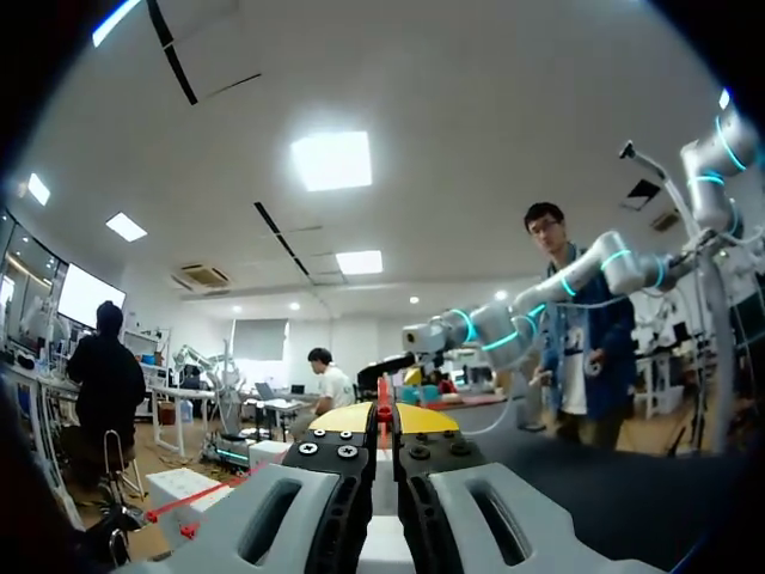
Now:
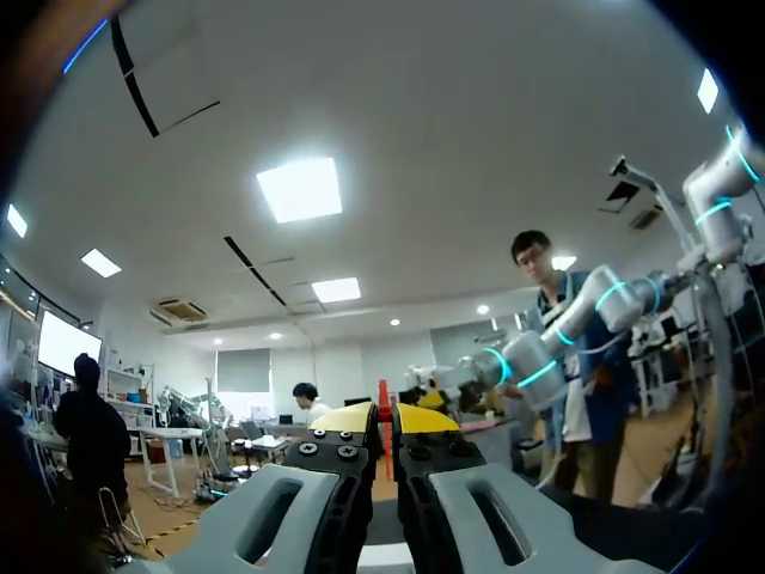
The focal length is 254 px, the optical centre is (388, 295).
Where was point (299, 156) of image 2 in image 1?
[333, 128]
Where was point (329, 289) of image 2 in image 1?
[352, 261]
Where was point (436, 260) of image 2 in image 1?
[458, 239]
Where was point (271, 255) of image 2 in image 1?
[299, 223]
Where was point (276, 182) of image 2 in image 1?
[309, 151]
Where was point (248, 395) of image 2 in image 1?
[261, 363]
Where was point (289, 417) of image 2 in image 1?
[301, 387]
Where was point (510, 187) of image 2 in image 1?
[533, 173]
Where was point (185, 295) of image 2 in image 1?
[209, 261]
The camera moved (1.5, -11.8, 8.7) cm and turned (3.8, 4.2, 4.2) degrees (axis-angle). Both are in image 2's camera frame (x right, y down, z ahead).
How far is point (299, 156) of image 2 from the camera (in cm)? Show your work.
In image 1: (333, 128)
Lens distortion: too large to triangulate
Estimated depth ≈ 147.1 cm
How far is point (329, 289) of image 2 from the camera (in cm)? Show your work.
In image 1: (352, 261)
Lens distortion: small
With the camera's turn undone = (352, 261) rotated by (-3.8, -4.2, -4.2) degrees = (331, 281)
Shift in y = 281 − 289 = -8 px, too small to triangulate
Estimated depth ≈ 335.0 cm
